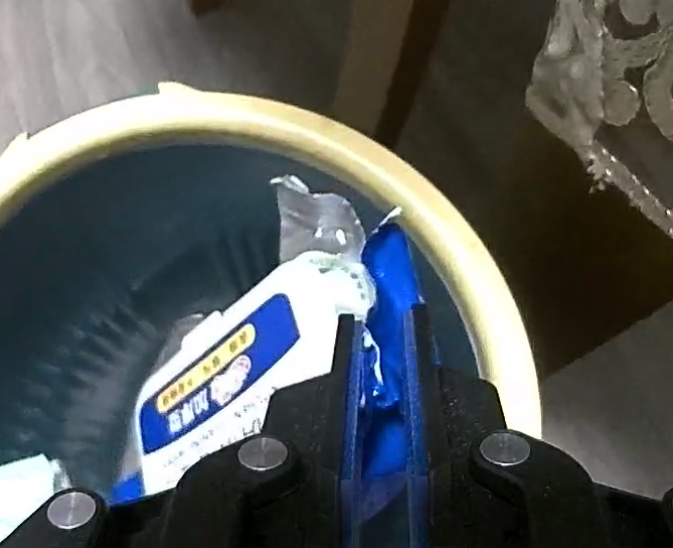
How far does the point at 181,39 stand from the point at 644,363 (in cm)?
54.1

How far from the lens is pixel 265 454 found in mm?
81

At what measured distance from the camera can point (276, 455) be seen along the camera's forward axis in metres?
0.080

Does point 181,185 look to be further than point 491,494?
Yes

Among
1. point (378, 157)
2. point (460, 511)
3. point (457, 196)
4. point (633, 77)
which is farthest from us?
point (457, 196)

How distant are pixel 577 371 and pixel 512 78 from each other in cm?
30.0

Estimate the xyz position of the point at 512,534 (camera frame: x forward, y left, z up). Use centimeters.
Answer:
(7.1, -2.1, -3.3)

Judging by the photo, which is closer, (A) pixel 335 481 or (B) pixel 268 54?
(A) pixel 335 481

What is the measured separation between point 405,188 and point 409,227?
0.015 metres

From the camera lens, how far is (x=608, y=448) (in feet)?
1.496

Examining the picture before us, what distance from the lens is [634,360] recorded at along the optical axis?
1.580ft

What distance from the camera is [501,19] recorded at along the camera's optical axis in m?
0.613

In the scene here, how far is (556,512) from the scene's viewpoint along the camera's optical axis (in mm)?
68

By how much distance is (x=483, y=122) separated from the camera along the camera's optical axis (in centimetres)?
56.6

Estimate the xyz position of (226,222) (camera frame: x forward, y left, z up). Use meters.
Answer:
(0.309, 0.055, 0.025)

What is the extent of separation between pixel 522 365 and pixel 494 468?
143mm

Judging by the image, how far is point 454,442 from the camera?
0.084 meters

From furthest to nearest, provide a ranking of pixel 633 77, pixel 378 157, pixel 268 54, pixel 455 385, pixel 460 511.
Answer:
pixel 268 54 > pixel 378 157 > pixel 633 77 > pixel 455 385 > pixel 460 511

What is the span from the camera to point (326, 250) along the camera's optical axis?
174 mm

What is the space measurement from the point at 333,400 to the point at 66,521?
44 millimetres

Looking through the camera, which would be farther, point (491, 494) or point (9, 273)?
point (9, 273)

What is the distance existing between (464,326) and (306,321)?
0.090m

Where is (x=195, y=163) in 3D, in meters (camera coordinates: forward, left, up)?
(0.268, 0.063, 0.048)
